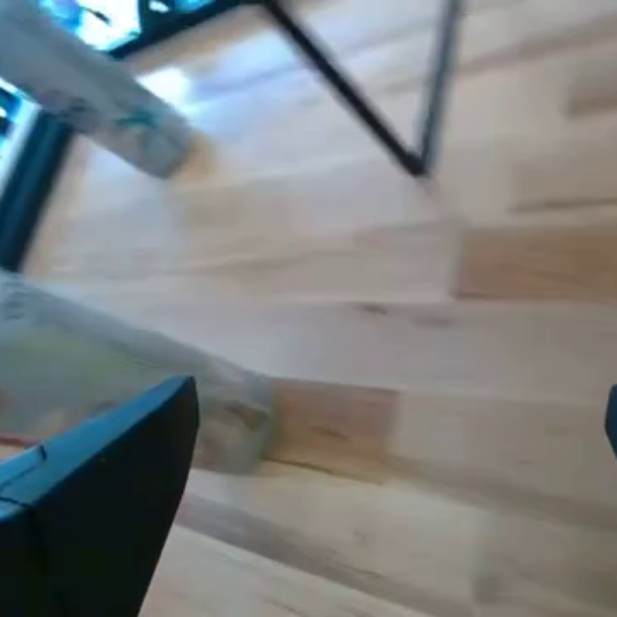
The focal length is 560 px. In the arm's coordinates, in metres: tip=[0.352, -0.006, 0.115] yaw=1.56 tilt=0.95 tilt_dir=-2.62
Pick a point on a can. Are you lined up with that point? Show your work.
Can: at (16, 362)
Going straight down, the gripper lands at: (593, 473)
Offset right in the picture: about -0.142 m
Offset up in the picture: about 0.030 m
Picture right, in the arm's axes = (cos(yaw), sin(yaw)) = (cos(1.56), sin(1.56)) = (0.011, 1.000)
Picture up, in the arm's axes = (-sin(yaw), cos(yaw)) = (-1.000, 0.011)
Move = offset right * picture right + offset up * picture up = -0.142 * (0.011, 1.000) + 0.030 * (-1.000, 0.011) = (-0.032, -0.142) m
Goal = tip + move = (0.352, -0.006) + (-0.032, -0.142) = (0.320, -0.148) m
Length of the move = sqrt((-0.032)^2 + (-0.142)^2) = 0.146 m
Lined up (within 0.02 m)? 0.146 >= 0.02, so no
